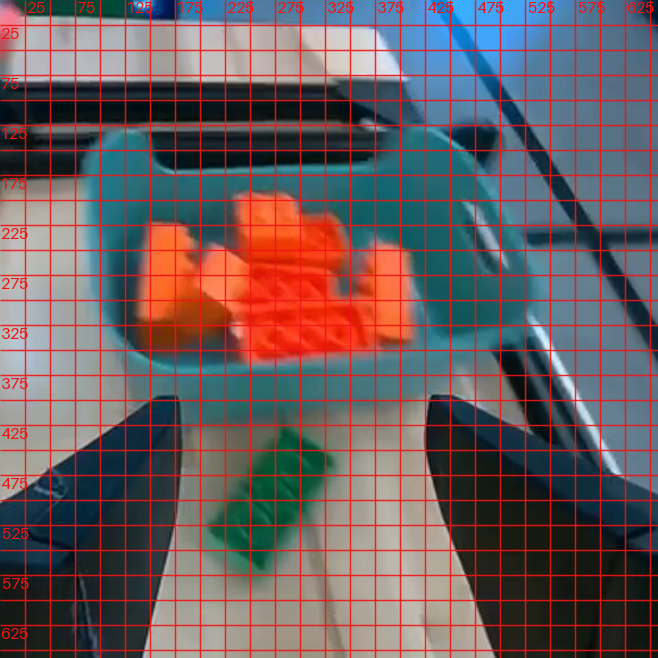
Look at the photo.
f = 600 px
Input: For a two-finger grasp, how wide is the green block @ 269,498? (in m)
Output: approximately 0.033 metres
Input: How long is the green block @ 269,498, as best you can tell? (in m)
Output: approximately 0.066 metres
